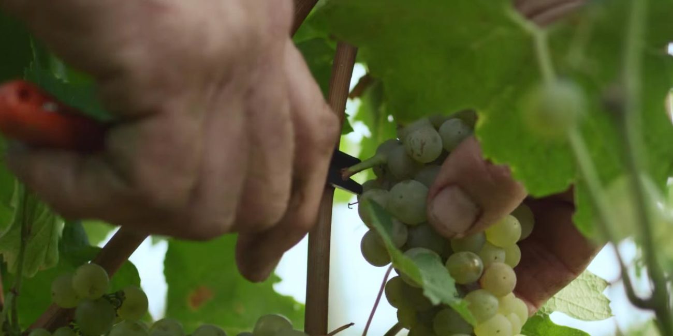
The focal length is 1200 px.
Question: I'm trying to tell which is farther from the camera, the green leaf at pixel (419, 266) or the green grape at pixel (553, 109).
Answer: The green leaf sits farther back.

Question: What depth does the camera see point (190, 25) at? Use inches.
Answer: The camera is 11.2 in from point (190, 25).

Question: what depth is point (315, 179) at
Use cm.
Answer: I'd estimate 33.3 cm.

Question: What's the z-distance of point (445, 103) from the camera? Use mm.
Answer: Approximately 358 mm.

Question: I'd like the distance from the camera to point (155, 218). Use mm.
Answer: Depth: 296 mm.

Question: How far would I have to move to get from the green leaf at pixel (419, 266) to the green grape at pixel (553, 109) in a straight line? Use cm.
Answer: Straight line: 13.1 cm.

